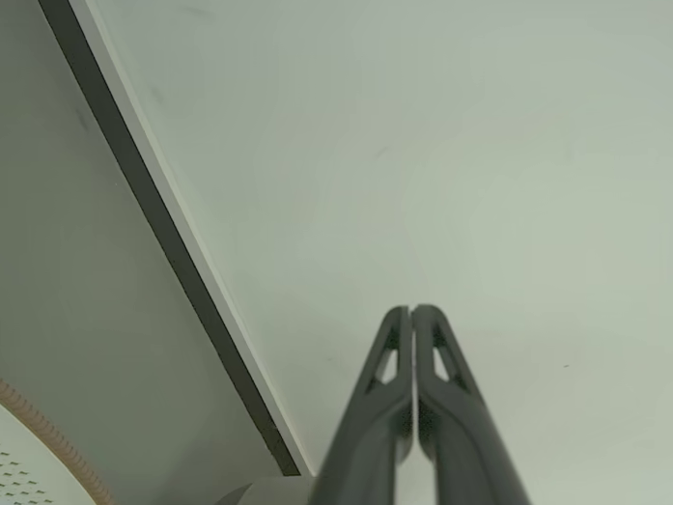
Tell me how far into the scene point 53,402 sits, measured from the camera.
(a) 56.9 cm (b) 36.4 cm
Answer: (a)
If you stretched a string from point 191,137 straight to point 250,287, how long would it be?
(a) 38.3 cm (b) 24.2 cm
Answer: (b)
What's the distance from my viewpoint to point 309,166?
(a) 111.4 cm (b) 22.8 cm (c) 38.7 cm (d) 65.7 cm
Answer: (d)
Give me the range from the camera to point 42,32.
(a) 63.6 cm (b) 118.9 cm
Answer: (a)
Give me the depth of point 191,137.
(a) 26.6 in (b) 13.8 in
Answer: (a)
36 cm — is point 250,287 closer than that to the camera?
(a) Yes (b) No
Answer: (b)
